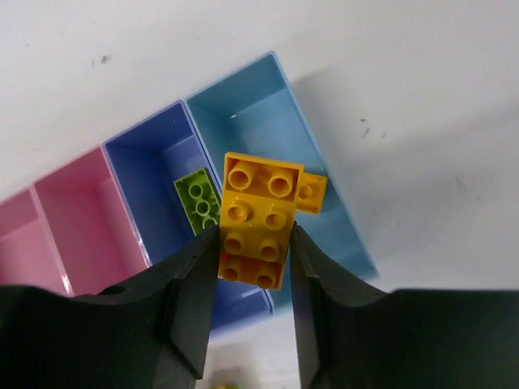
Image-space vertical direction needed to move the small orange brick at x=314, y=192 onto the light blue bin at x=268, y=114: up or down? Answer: up
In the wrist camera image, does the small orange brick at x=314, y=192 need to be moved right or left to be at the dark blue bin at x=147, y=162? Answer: left
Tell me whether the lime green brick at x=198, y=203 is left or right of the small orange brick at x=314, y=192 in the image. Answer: left
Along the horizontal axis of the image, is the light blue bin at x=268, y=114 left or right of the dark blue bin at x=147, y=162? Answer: right
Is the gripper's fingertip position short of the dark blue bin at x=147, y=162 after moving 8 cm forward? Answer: Yes
